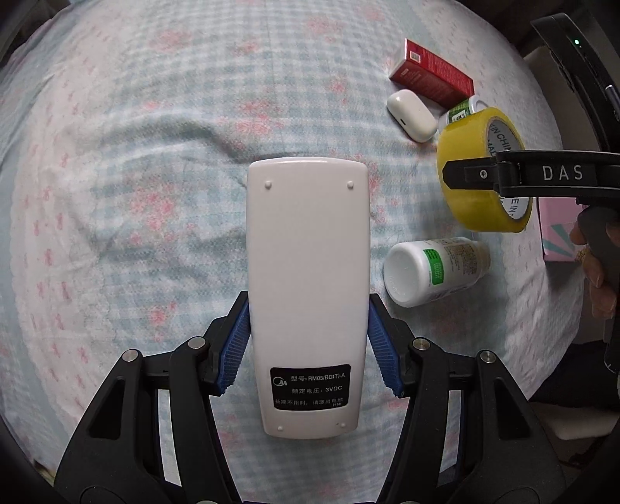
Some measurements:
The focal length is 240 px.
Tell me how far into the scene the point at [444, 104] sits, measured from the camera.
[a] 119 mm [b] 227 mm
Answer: [b] 227 mm
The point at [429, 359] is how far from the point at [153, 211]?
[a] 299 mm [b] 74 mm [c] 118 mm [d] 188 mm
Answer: [d] 188 mm
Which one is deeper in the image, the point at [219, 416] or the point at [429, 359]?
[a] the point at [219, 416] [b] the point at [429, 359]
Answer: [a] the point at [219, 416]
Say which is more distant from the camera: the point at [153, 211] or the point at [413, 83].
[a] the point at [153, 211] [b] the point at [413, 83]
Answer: [b] the point at [413, 83]
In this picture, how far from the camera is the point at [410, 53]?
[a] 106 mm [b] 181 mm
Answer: [b] 181 mm
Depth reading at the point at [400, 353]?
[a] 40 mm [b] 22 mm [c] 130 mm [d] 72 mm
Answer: [d] 72 mm
